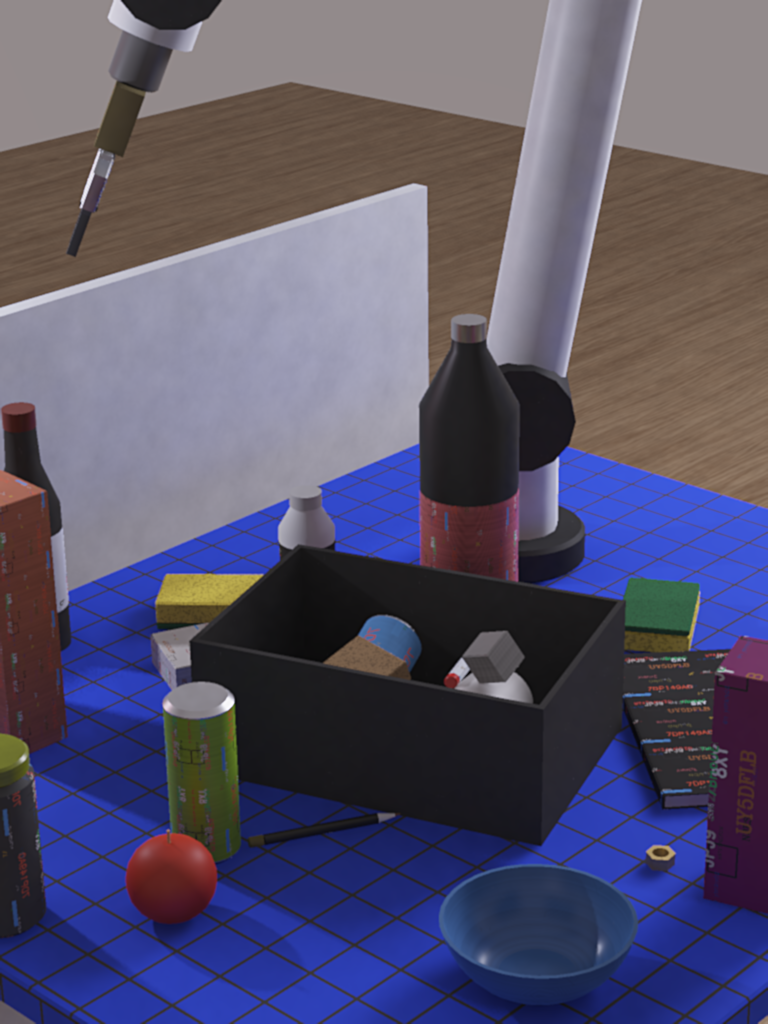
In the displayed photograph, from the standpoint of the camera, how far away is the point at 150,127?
7.231 meters

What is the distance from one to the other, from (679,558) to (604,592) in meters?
0.110

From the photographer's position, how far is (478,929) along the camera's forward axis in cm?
152.2

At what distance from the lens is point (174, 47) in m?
1.925

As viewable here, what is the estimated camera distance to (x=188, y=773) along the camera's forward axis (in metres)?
1.600

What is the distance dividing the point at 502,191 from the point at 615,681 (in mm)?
4773

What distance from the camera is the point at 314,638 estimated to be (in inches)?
75.16

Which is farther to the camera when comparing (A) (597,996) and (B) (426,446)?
(B) (426,446)

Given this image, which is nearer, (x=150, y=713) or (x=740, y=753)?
(x=740, y=753)

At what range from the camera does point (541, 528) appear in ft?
6.861

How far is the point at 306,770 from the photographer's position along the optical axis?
1.718 m

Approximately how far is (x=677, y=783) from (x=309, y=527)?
45.6cm

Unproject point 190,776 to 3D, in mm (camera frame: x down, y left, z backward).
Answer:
(197, 144, -1600)

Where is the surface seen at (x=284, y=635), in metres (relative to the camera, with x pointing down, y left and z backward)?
(0.108, 0.087, -1.874)

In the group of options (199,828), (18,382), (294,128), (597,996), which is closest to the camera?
(597,996)

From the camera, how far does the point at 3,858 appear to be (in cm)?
152.0

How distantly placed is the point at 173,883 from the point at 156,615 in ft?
1.632
